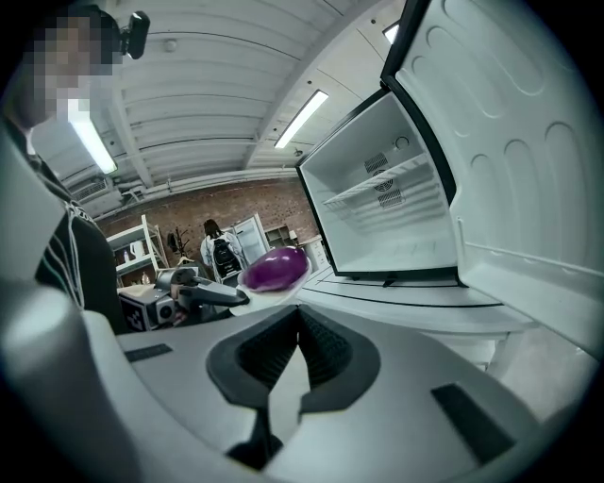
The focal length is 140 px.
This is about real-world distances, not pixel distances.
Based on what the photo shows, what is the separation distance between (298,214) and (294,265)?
11.859 feet

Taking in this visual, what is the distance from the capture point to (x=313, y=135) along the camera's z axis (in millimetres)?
2829

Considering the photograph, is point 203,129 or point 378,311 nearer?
point 378,311

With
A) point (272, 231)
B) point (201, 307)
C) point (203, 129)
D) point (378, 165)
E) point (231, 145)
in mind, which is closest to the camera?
point (201, 307)

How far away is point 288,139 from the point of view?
83.00 inches

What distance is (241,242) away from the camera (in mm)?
2121

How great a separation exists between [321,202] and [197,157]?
107.32 inches

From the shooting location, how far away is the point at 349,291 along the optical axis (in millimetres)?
437

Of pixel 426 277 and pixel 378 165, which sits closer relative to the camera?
pixel 426 277

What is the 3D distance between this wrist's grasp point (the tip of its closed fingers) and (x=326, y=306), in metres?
0.373

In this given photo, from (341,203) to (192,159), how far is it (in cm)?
281.2

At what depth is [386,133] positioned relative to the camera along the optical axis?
366 millimetres

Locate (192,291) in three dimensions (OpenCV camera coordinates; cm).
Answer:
(-16.4, 8.3, 17.7)

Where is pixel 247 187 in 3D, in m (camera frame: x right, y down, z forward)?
(-1.217, -1.121, 3.053)

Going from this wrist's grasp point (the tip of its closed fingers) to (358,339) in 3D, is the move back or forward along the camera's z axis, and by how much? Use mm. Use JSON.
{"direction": "back", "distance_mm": 48}

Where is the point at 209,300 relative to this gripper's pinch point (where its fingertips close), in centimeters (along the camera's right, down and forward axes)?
(-13.0, 4.3, 7.5)

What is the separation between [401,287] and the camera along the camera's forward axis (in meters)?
0.330

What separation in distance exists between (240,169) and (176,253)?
2227 mm

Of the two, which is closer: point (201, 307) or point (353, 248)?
point (201, 307)

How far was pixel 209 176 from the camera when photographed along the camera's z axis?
2.266 m

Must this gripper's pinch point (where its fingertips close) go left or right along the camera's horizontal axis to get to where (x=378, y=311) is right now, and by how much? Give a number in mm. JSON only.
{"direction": "right", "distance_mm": 194}

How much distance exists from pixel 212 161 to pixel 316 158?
9.273ft

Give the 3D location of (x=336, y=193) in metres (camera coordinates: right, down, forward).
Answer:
(0.150, -0.180, 0.580)

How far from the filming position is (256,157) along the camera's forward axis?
2.806 metres

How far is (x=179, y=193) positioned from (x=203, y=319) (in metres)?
3.114

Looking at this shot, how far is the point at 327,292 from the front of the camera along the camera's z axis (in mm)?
491

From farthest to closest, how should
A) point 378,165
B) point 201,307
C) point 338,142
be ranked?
1. point 378,165
2. point 338,142
3. point 201,307
